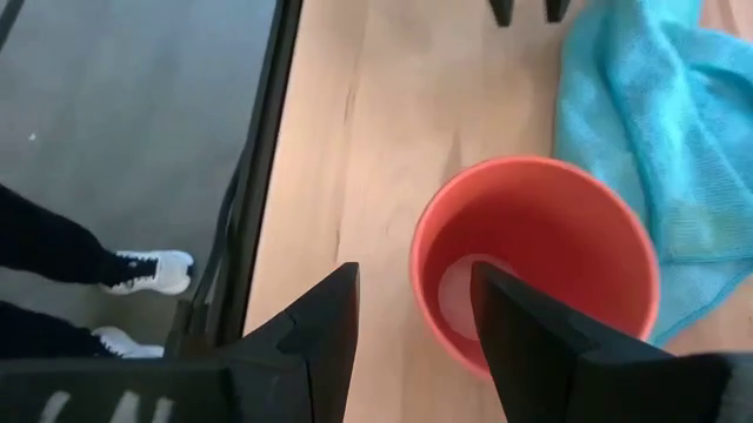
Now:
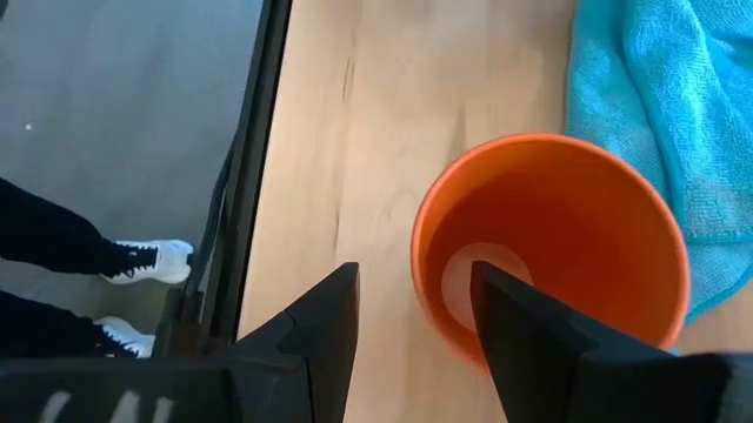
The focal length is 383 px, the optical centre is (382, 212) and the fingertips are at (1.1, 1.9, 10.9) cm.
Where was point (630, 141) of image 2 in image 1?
[613, 165]
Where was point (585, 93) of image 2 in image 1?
[572, 119]
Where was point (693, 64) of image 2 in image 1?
[672, 94]
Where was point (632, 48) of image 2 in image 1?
[616, 78]
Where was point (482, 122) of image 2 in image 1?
[477, 145]
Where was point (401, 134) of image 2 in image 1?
[400, 155]
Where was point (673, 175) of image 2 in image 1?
[654, 198]
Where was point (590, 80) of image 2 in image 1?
[577, 107]
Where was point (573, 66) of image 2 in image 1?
[562, 93]
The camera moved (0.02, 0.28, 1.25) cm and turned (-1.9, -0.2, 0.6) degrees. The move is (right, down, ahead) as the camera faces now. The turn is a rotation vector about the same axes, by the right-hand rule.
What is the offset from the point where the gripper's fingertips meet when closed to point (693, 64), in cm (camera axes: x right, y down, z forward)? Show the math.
Match in image 1: (672, 94)
Lens distortion: small
Corrected for the turn = (672, 94) rotated by (1.9, 0.2, -0.6) degrees = (676, 77)
Parallax in x = 676 - 693 = -17 px
Pixels from centre = 676 - 382 = 294 px
Depth = (focal length · move right - pixels from centre · move ahead) / parallax = (383 · 0.02 - 294 · 1.25) / (-17) = (7.66 - 367.5) / (-17) = -359.84 / (-17) = 21.2 cm
Right of the camera ≈ 17.4 cm
Down from the camera ≈ -8.4 cm
From the fingertips = (right, down, depth) - fingertips = (17.4, -8.4, 21.2) - (1.1, 1.9, 10.9) = (16.3, -10.3, 10.3) cm
Between the fingers? no
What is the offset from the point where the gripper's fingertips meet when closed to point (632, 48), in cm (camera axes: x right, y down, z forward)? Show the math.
Match in image 1: (616, 78)
Lens distortion: small
Corrected for the turn = (616, 78) rotated by (1.9, 0.2, -0.6) degrees = (619, 61)
Parallax in x = 619 - 632 = -13 px
Pixels from centre = 619 - 382 = 237 px
Depth = (focal length · move right - pixels from centre · move ahead) / parallax = (383 · 0.02 - 237 · 1.25) / (-13) = (7.66 - 296.25) / (-13) = -288.59 / (-13) = 22.2 cm
Right of the camera ≈ 14.7 cm
Down from the camera ≈ -9.7 cm
From the fingertips = (right, down, depth) - fingertips = (14.7, -9.7, 22.2) - (1.1, 1.9, 10.9) = (13.6, -11.6, 11.3) cm
Between the fingers? no
